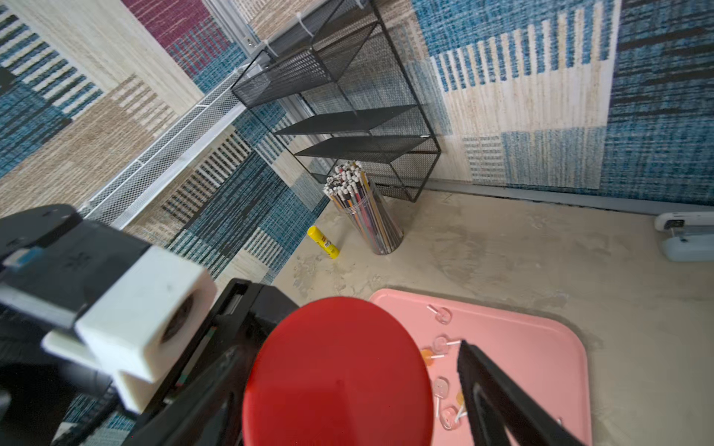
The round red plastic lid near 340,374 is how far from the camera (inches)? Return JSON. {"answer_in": 3.3}
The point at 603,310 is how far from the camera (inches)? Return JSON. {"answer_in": 12.2}
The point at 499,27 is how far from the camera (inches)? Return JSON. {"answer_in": 12.7}
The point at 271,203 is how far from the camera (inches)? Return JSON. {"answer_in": 28.8}
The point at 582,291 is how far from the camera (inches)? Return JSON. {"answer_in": 13.0}
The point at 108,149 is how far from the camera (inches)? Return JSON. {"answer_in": 19.4}
